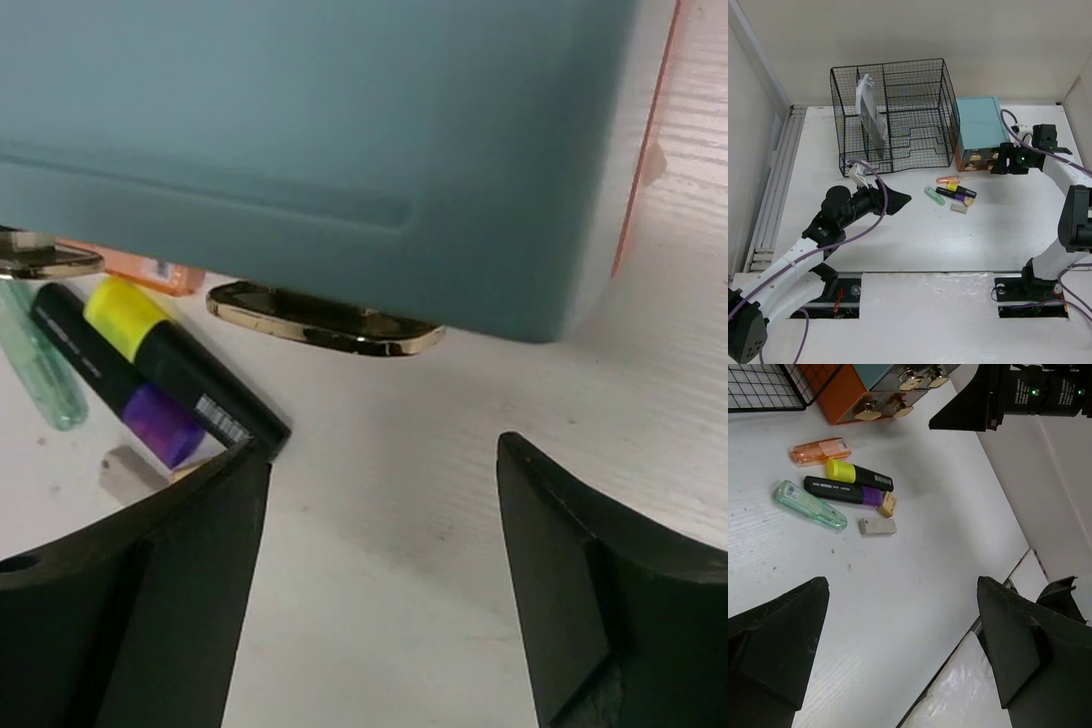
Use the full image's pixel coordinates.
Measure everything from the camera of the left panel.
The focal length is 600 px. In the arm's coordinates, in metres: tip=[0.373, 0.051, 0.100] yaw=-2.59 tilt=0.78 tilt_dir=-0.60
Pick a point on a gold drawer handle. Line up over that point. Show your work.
Gold drawer handle: at (327, 322)
Spot straight below the gripper: (467, 389)
Offset right in the picture ≈ 0.013 m, ignoring height (the point only appears left of the landing spot because of the viewpoint)
Offset up in the picture ≈ 0.035 m
Picture right, in the arm's axes = (cos(yaw), sin(yaw)) = (cos(-2.59), sin(-2.59)) = (-0.852, -0.524)
Picture up, in the arm's axes = (-sin(yaw), cos(yaw)) = (0.524, -0.852)
Move = offset right * picture right + offset up * picture up = 0.013 * (-0.852, -0.524) + 0.035 * (0.524, -0.852) = (0.007, -0.037) m
New position = tip + move = (0.373, 0.051) + (0.007, -0.037) = (0.380, 0.014) m
Distance to move = sqrt(0.007^2 + (-0.037)^2) = 0.038 m
Lined up before the move (within 0.02 m)? 0.038 >= 0.02, so no
